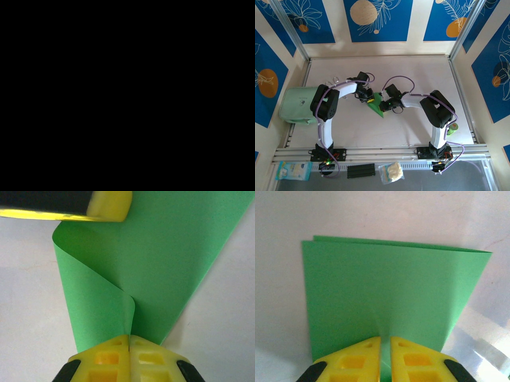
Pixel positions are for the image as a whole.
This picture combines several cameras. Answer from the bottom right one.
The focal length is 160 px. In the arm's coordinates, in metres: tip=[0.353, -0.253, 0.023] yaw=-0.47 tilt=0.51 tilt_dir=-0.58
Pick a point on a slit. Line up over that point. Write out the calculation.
Slit: at (385, 344)
Where the gripper would land: (383, 341)
Gap right in the image ≈ 0.002 m
Gap up in the image ≈ -0.004 m
Image right, in the arm's axes = (cos(yaw), sin(yaw)) = (cos(-0.47), sin(-0.47)) = (0.892, -0.453)
Image up, in the arm's axes = (-sin(yaw), cos(yaw)) = (0.453, 0.892)
Move = gap right * image right + gap up * image up = 0.002 * (0.892, -0.453) + (-0.004) * (0.453, 0.892) = (0.000, -0.004) m
New position = tip + move = (0.353, -0.253) + (0.000, -0.004) = (0.353, -0.257) m
Length of the move = sqrt(0.000^2 + (-0.004)^2) = 0.004 m
Lined up to begin with (within 0.02 m)? 0.004 < 0.02, so yes
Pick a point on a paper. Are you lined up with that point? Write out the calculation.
Paper: at (386, 286)
Where the gripper would land: (383, 341)
Gap right in the image ≈ 0.003 m
Gap up in the image ≈ 0.038 m
Image right, in the arm's axes = (cos(yaw), sin(yaw)) = (cos(-0.47), sin(-0.47)) = (0.892, -0.453)
Image up, in the arm's axes = (-sin(yaw), cos(yaw)) = (0.453, 0.892)
Move = gap right * image right + gap up * image up = 0.003 * (0.892, -0.453) + 0.038 * (0.453, 0.892) = (0.020, 0.033) m
New position = tip + move = (0.353, -0.253) + (0.020, 0.033) = (0.373, -0.220) m
Length of the move = sqrt(0.020^2 + 0.033^2) = 0.039 m
Lined up (within 0.02 m)? 0.039 >= 0.02, so no
